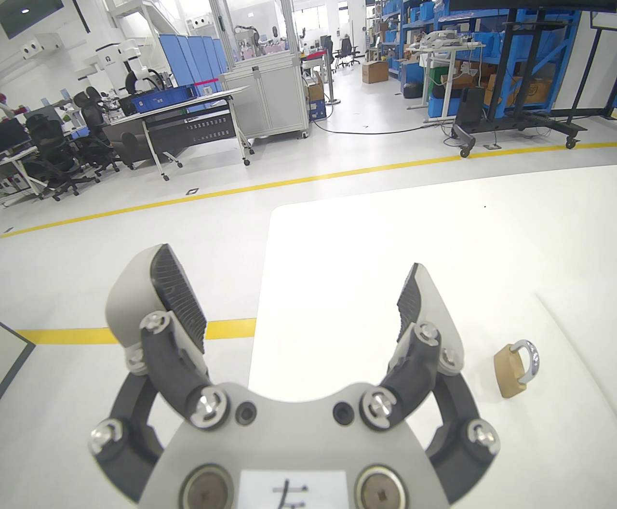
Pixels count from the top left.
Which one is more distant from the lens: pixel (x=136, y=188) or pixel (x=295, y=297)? Pixel (x=136, y=188).
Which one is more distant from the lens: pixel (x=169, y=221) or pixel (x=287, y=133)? Pixel (x=287, y=133).
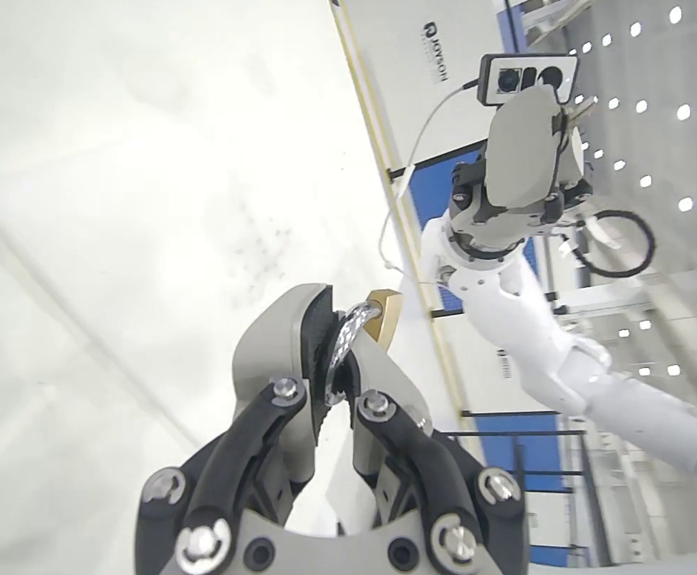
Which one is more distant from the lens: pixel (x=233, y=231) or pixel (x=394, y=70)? Pixel (x=394, y=70).
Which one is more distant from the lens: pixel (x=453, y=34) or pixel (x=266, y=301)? Pixel (x=453, y=34).
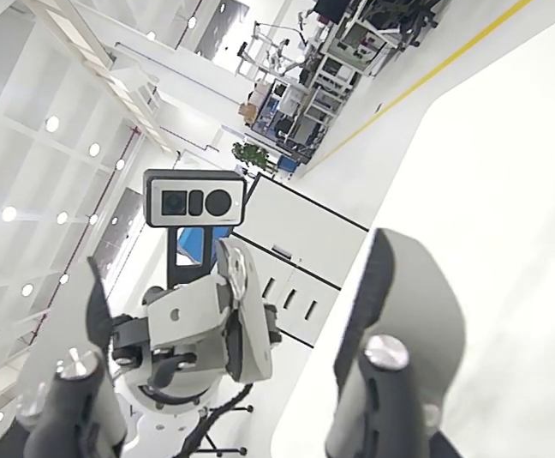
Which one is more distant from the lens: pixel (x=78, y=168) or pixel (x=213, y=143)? Pixel (x=213, y=143).
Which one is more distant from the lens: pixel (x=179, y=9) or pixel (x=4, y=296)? Pixel (x=179, y=9).
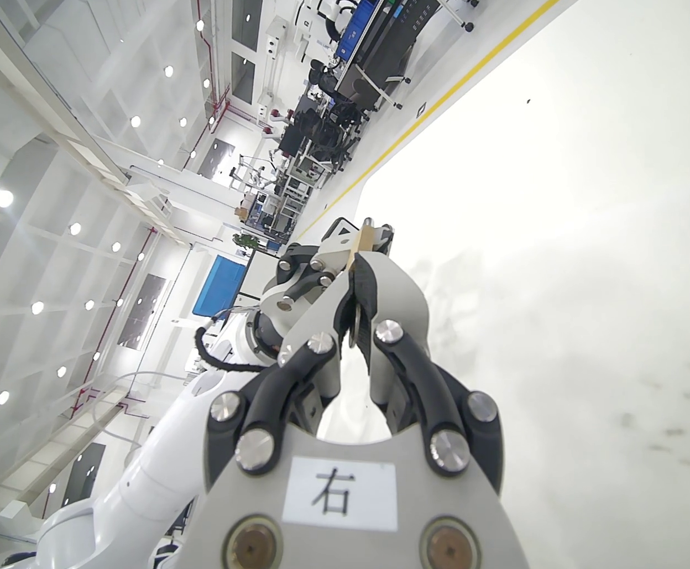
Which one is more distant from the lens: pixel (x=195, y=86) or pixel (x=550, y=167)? Pixel (x=195, y=86).
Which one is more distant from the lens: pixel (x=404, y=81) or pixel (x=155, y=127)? Pixel (x=155, y=127).
